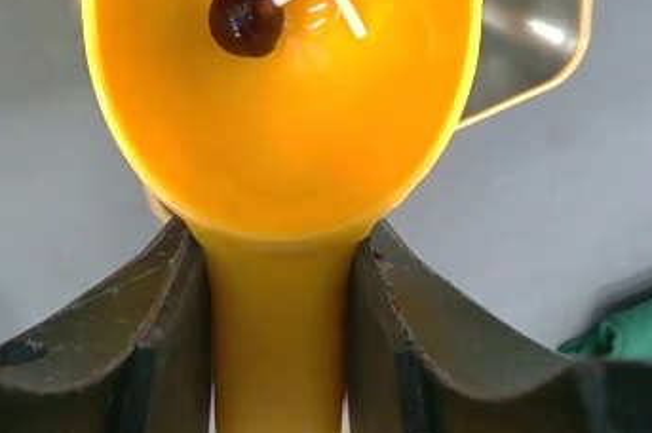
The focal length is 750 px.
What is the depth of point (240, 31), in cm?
12.9
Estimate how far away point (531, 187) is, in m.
0.286
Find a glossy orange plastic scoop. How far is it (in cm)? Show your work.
Pixel: (284, 152)
Edges: (98, 91), (457, 116)
Size in the image = sqrt((457 - 98)**2 + (116 - 91)**2) = 360 px
Real size ~ 5.4 cm
Depth = focal length * real size / size in the image = 750 * 5.4 / 360 = 11.3 cm
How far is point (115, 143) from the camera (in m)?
0.200
